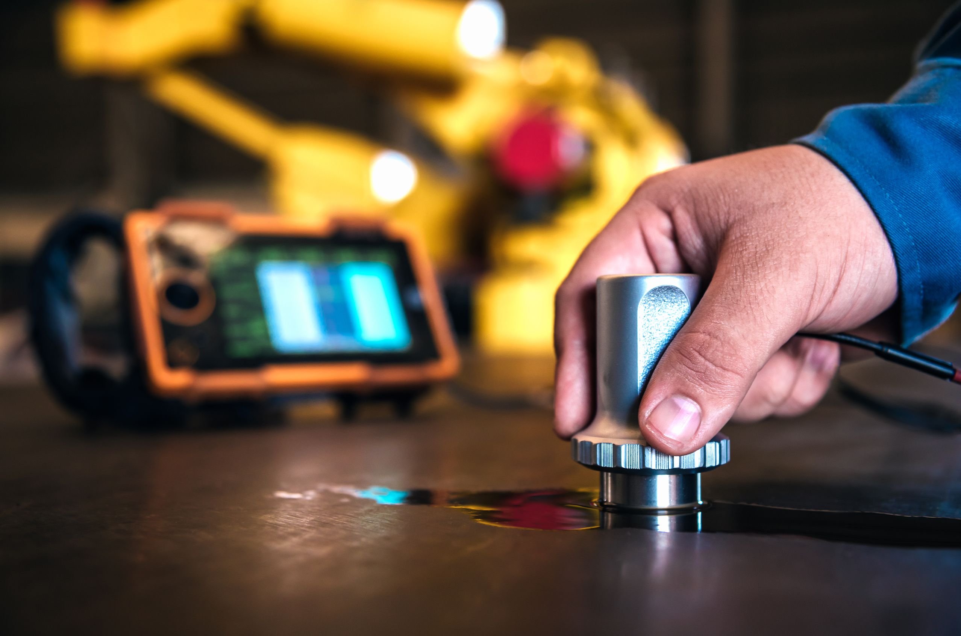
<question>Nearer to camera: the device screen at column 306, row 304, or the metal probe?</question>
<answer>The metal probe.</answer>
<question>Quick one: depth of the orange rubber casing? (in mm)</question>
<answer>Approx. 668 mm.</answer>
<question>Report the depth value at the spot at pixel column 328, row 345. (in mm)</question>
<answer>Approx. 700 mm.</answer>
